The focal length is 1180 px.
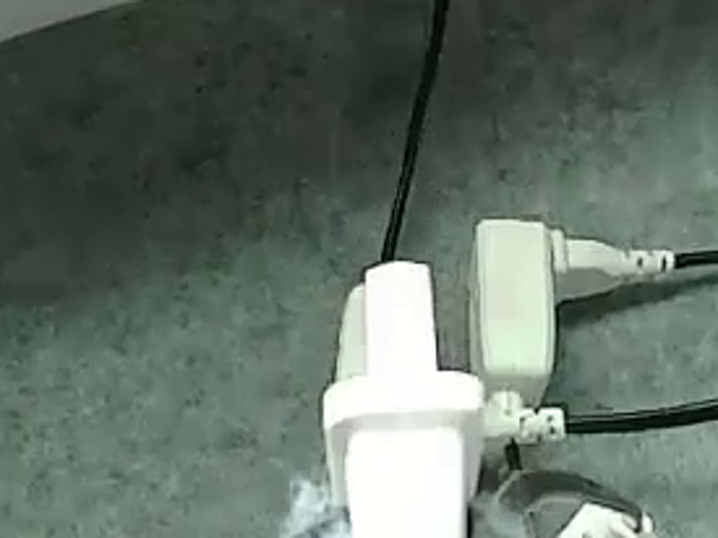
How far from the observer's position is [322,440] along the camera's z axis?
335 mm

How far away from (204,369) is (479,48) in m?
0.141

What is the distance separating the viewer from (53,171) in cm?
37.9

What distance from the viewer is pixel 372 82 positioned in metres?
0.390

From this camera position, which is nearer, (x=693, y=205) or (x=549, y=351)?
(x=549, y=351)

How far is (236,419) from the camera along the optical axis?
340 mm

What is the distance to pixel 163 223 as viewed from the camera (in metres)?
0.369

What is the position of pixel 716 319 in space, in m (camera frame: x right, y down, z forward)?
(0.107, 0.015, 0.347)

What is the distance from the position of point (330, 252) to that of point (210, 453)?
72 millimetres

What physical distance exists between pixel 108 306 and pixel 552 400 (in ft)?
0.442

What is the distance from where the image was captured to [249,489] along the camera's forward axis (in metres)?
0.329

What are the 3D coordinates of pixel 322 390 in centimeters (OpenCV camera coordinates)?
(-1.1, 3.5, 34.2)

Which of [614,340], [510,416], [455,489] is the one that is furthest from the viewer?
[614,340]

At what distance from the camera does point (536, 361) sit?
312 mm

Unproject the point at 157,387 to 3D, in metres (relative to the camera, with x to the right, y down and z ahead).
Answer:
(-0.058, 0.035, 0.345)

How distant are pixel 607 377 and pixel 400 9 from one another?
14.5 cm

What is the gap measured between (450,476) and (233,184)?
26.2 centimetres

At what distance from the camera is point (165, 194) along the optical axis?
1.227ft

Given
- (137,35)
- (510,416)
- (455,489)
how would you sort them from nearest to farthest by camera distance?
(455,489)
(510,416)
(137,35)

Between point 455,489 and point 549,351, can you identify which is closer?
point 455,489

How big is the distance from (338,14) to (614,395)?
0.159 m

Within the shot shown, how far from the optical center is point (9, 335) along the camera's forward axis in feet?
1.163

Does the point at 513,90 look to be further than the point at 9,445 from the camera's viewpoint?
Yes
